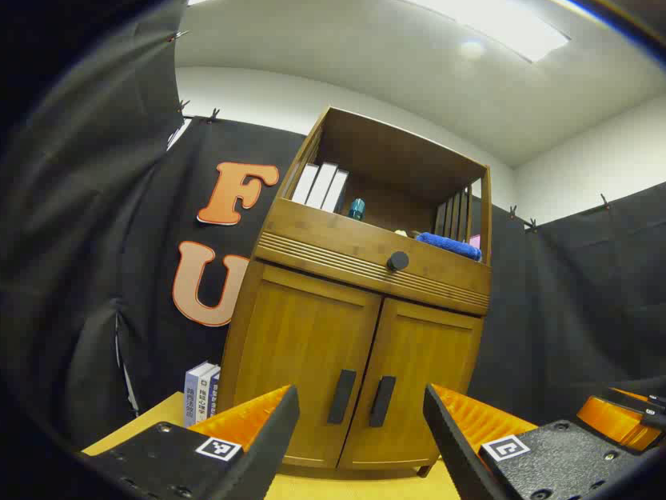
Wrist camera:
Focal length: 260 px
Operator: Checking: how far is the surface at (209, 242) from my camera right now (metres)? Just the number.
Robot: 0.901
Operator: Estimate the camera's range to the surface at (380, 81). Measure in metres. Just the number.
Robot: 1.810
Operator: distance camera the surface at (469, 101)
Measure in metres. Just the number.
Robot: 1.699
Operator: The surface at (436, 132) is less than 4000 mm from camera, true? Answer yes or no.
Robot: yes
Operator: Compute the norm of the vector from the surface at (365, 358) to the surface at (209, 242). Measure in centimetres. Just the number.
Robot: 74.2
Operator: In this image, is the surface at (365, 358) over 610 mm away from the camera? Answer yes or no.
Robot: no
